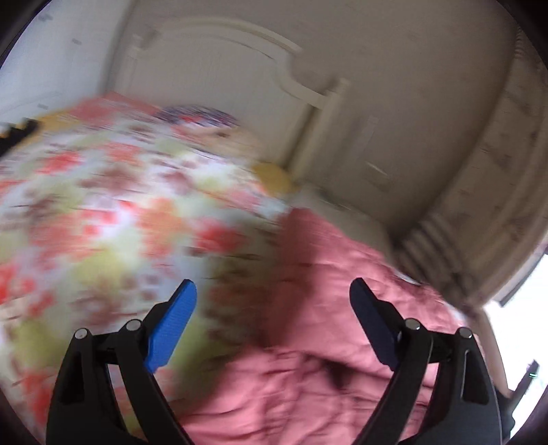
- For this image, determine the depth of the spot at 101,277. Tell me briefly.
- Looks like 15.3 centimeters.
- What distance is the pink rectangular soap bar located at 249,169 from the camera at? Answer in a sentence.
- This photo doesn't show any pink rectangular soap bar.
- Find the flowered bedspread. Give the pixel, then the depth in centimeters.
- 102,205, 18.5 centimeters
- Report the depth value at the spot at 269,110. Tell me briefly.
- Somewhere near 97.3 centimeters.
